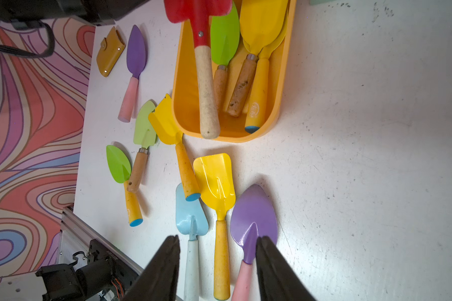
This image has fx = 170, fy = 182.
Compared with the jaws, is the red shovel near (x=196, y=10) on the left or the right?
left
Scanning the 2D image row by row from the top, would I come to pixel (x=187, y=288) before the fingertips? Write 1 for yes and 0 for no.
0
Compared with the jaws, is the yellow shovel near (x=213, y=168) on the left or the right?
left
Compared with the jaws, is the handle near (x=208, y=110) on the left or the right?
left
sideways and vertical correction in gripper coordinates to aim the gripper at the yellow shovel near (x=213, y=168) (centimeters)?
left 1.6 / down 6.6
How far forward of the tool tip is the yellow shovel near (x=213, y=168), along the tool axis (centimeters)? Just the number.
18.0
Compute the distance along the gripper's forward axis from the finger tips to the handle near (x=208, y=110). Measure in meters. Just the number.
0.114
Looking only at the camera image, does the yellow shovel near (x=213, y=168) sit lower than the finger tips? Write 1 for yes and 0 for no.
0
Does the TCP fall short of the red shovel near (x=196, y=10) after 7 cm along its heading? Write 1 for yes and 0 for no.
1
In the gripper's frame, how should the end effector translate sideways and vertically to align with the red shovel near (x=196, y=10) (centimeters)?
left 2.7 / up 12.9
